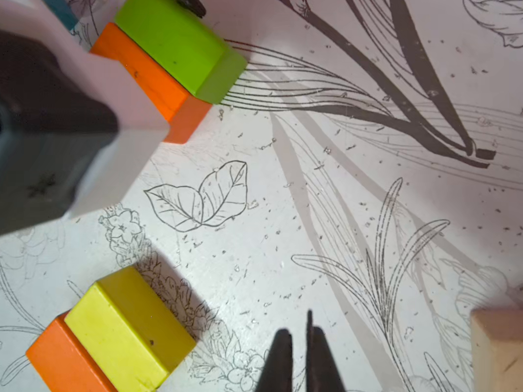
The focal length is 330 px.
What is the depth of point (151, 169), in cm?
20.2
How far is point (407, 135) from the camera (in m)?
0.176
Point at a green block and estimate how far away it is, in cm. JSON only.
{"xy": [193, 53], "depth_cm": 16.5}
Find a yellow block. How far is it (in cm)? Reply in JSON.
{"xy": [134, 338], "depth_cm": 16.9}
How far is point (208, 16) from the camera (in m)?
0.197
